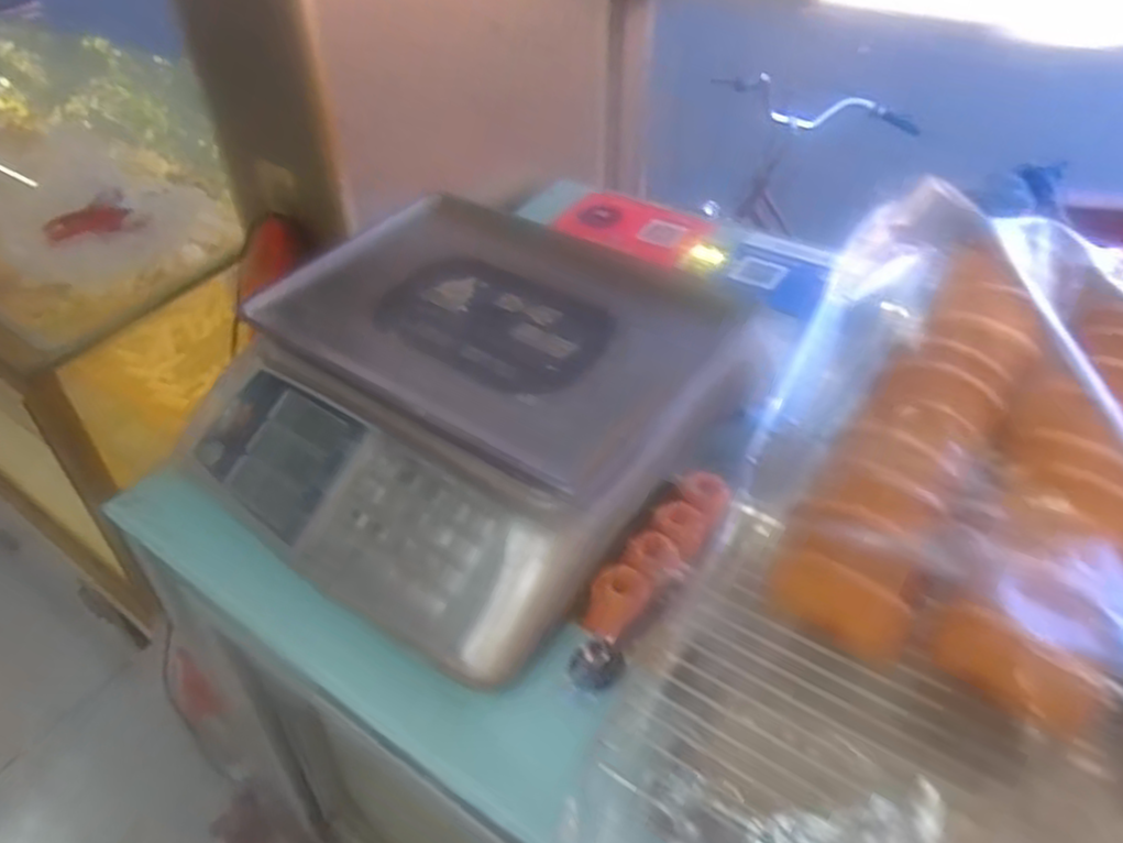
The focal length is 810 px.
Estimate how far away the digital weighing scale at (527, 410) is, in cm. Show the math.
Opposite edges: (716, 281), (413, 649)
True size ≈ 35.3 cm
Size in pixels = √((716 - 413)² + (649 - 281)²) = 477 px
Depth = focal length · true size / size in pixels = 810 · 35.3 / 477 = 59.9 cm
